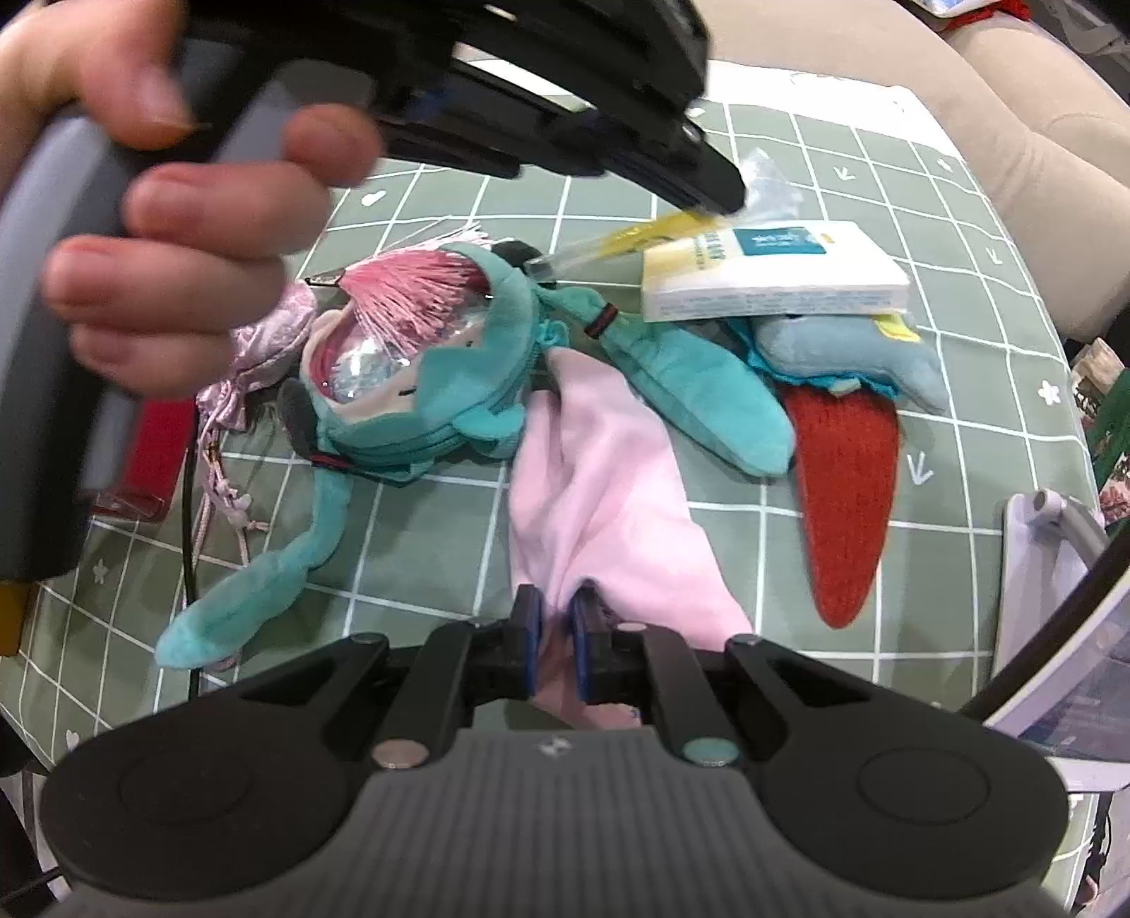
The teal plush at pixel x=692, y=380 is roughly 33 millimetres across.
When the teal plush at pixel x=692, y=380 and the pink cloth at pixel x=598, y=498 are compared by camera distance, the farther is the teal plush.
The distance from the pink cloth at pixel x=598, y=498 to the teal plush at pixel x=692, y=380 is 57 millimetres.
